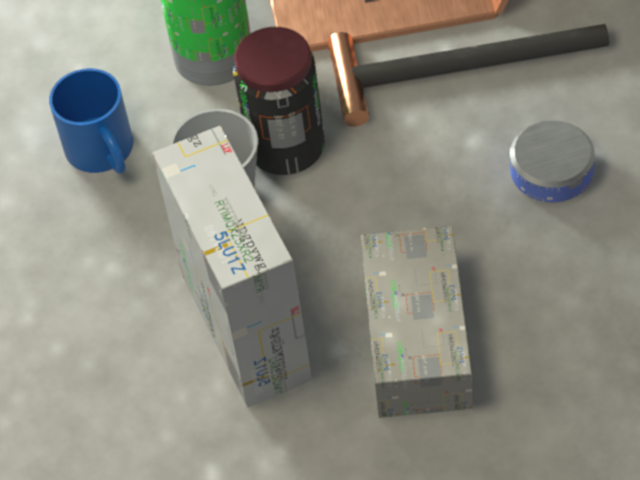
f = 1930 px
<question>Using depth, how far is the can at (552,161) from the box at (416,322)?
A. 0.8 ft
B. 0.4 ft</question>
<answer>A</answer>
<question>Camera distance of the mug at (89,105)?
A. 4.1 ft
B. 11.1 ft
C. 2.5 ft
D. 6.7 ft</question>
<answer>D</answer>
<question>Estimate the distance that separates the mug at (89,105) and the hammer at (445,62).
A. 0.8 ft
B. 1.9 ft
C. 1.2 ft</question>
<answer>C</answer>
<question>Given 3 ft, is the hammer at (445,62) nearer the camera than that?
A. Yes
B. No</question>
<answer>B</answer>
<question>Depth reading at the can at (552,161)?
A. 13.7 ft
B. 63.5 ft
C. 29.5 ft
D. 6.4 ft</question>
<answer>D</answer>
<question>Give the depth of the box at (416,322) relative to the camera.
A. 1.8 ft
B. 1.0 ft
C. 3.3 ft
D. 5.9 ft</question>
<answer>D</answer>
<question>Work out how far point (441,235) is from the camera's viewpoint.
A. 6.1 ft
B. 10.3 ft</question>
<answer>A</answer>
